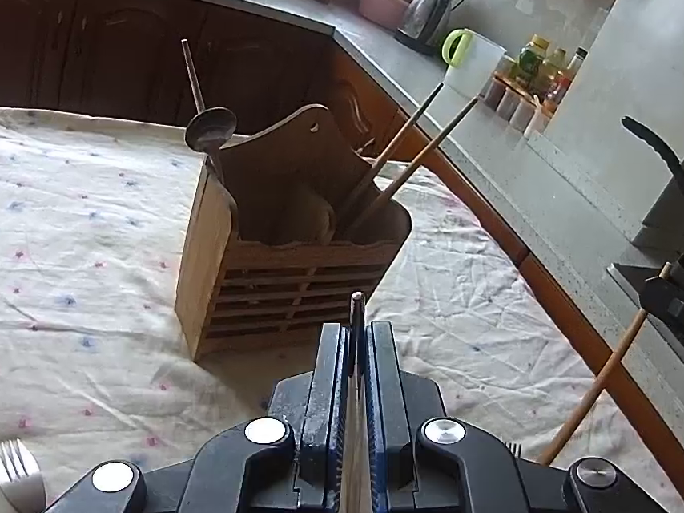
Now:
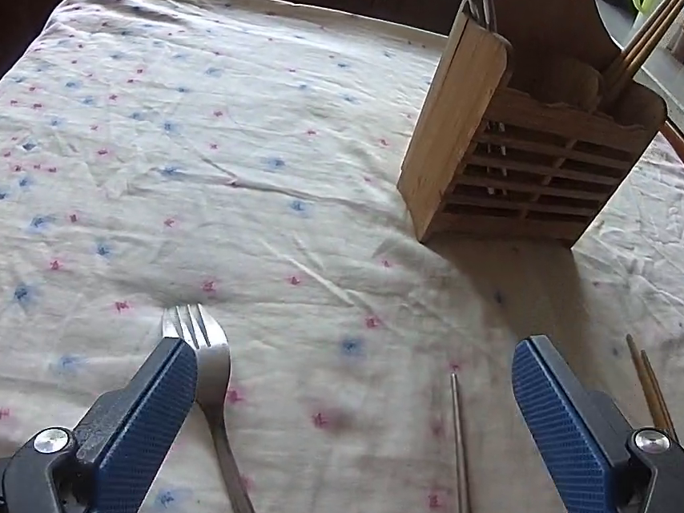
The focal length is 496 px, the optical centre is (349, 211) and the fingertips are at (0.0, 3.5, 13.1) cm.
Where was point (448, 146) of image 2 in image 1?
[200, 288]
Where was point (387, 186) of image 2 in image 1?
[164, 310]
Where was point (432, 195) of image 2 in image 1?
[195, 325]
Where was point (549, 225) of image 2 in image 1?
[312, 331]
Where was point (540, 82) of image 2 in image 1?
[283, 213]
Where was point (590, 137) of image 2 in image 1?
[330, 262]
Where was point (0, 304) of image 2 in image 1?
out of view
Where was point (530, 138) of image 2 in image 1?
[271, 274]
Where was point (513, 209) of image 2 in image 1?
[271, 327]
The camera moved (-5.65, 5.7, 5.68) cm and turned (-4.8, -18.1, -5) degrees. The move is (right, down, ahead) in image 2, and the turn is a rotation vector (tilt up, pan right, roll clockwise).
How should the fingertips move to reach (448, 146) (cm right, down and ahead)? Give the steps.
Match in image 1: (200, 288)
Lens distortion: too large to triangulate
Estimated depth ≈ 28.5 cm
Right of the camera = (x − centre x) × depth / focal length = (448 − 349) × 28.5 / 496 = 5.7 cm
Down from the camera = (y − centre y) × depth / focal length = (146 − 211) × 28.5 / 496 = -3.7 cm
Offset = (right, down, depth) − fingertips = (5.7, -3.7, 28.5) − (0.0, 3.5, 13.1) = (5.7, -7.2, 15.4) cm
Between the fingers? no
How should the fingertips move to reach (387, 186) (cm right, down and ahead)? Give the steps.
Match in image 1: (164, 310)
Lens distortion: too large to triangulate
Estimated depth ≈ 35.0 cm
Right of the camera = (x − centre x) × depth / focal length = (387 − 349) × 35.0 / 496 = 2.7 cm
Down from the camera = (y − centre y) × depth / focal length = (186 − 211) × 35.0 / 496 = -1.8 cm
Offset = (right, down, depth) − fingertips = (2.7, -1.8, 35.0) − (0.0, 3.5, 13.1) = (2.7, -5.3, 21.9) cm
Between the fingers? no
